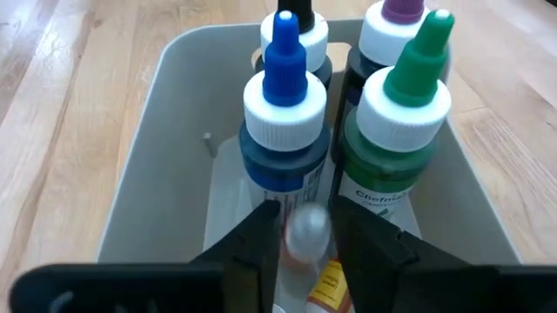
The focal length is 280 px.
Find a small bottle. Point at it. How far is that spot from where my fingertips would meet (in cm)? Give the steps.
Where the fingertips would meet: at (307, 205), depth: about 10.9 cm
Small bottle: at (395, 120), depth: about 8.4 cm
Ahead = object depth - fingertip depth = 8.4 - 10.9 = -2.5 cm
Right of the fingertips: about 2.4 cm
Down from the fingertips: about -3.0 cm
Straight-line distance = sqrt(ahead^2 + right^2 + down^2) = sqrt((-2.5)^2 + 2.4^2 + (-3.0)^2) = 4.6 cm
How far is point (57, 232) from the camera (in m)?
0.169
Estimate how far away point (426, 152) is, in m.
0.096
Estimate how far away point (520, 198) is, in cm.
17.4
